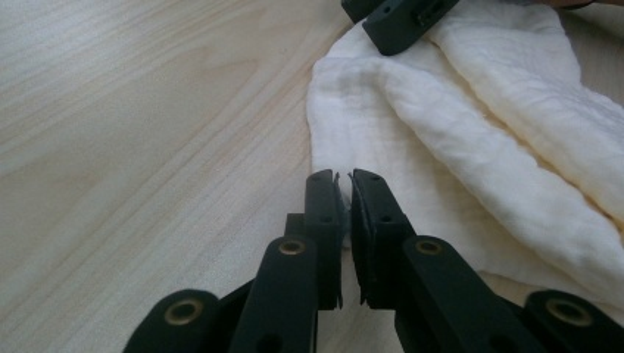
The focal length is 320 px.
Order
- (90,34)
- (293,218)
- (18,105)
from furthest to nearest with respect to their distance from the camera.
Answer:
(90,34) > (18,105) > (293,218)

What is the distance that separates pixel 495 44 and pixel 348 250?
14.7 cm

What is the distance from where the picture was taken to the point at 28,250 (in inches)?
3.74

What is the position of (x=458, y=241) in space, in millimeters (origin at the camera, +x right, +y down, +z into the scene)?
(47, 21, 102)

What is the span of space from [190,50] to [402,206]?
0.114m

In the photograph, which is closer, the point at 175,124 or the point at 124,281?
the point at 124,281

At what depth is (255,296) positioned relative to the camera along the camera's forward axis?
54 millimetres

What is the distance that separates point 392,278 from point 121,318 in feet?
0.253

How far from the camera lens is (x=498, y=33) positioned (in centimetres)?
17.7

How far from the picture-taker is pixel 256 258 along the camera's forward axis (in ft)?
0.346

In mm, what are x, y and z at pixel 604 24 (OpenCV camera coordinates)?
(191, -100, 209)

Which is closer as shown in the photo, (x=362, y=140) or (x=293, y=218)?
(x=293, y=218)

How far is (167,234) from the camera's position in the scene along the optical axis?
104 millimetres

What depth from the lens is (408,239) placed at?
7.1 cm

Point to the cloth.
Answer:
[479, 147]

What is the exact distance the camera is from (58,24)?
0.452 feet

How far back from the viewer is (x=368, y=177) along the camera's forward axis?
0.306ft

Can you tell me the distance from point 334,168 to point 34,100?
115mm
